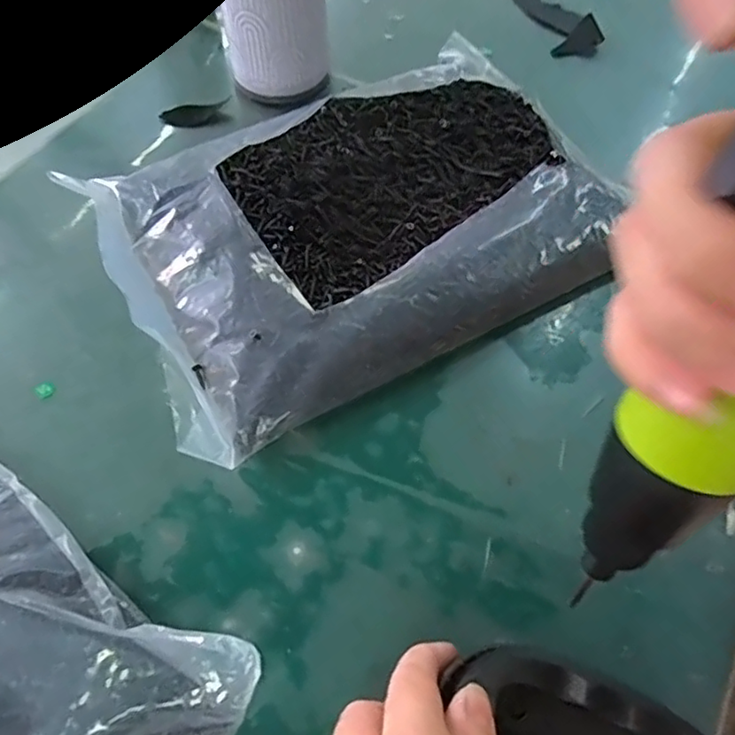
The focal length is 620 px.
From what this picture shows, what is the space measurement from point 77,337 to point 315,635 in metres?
0.212

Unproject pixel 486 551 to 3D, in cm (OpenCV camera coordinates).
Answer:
(5.7, 8.9, 29.8)

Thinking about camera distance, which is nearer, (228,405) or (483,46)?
(228,405)

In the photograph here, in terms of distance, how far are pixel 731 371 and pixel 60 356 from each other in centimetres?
33.0

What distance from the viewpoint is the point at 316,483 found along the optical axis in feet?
1.029

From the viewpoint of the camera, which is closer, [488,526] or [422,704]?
[422,704]

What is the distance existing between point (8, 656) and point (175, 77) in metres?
0.401

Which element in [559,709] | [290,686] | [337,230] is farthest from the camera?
[337,230]

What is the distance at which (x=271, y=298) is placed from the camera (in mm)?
331

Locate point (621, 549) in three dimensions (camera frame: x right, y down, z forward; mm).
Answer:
(85, 61, 206)

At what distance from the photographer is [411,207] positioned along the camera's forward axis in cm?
37.4

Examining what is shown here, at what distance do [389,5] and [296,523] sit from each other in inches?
17.13

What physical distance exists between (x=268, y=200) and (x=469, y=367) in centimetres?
15.1

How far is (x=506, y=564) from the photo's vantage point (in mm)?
295

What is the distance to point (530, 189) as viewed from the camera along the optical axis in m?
0.370

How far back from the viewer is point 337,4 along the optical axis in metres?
0.514

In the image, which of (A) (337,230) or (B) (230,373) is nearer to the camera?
(B) (230,373)

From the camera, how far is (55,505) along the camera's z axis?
0.982 ft

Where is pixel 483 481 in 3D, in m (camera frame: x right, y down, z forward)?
(0.059, 0.057, 0.312)

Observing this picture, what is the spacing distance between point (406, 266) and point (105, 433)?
0.605ft

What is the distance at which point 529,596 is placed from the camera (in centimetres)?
28.8

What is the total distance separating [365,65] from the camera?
47.2 centimetres

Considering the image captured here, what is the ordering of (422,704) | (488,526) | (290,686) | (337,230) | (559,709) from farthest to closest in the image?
(337,230), (488,526), (290,686), (559,709), (422,704)
